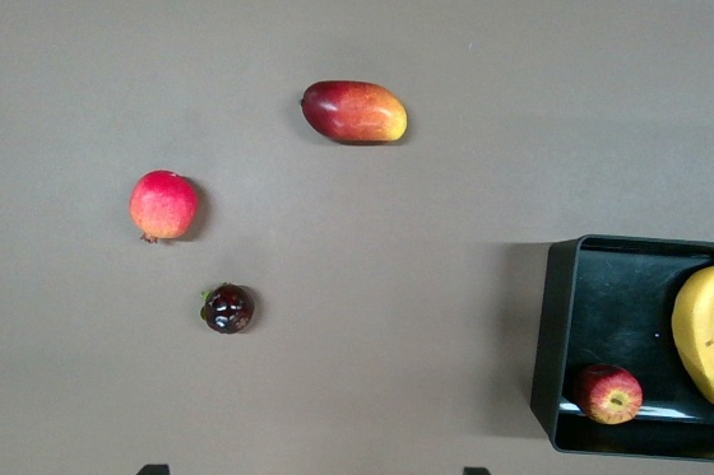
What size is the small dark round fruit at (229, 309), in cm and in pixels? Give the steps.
Actual span ≈ 5.9 cm
Endpoints: (204, 301), (251, 316)
Apparent span = √((251 - 204)² + (316 - 301)²) = 49 px
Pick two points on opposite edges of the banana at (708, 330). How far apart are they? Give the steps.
Actual span ≈ 16.1 cm
Endpoints: (704, 396), (712, 266)
Apparent span = √((712 - 704)² + (396 - 266)²) = 130 px
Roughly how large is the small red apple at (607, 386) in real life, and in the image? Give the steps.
Actual span ≈ 7.0 cm
Endpoints: (607, 364), (607, 423)
Apparent span = 423 - 364 = 59 px
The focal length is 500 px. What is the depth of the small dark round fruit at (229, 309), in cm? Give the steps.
Depth = focal length × actual span / apparent span = 500 × 5.9 / 49 = 60.2 cm
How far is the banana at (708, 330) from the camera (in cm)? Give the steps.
Depth = focal length × actual span / apparent span = 500 × 16.1 / 130 = 61.9 cm
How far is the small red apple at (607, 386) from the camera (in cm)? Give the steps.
Depth = focal length × actual span / apparent span = 500 × 7.0 / 59 = 59.3 cm
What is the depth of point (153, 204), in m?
0.55
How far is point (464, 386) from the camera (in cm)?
64.4
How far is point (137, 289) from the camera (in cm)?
63.7
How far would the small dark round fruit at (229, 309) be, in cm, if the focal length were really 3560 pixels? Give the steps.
Depth = focal length × actual span / apparent span = 3560 × 5.9 / 49 = 428.7 cm
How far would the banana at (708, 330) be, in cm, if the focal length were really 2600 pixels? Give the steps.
Depth = focal length × actual span / apparent span = 2600 × 16.1 / 130 = 322.0 cm
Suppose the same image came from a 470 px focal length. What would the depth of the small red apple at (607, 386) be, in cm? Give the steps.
Depth = focal length × actual span / apparent span = 470 × 7.0 / 59 = 55.8 cm
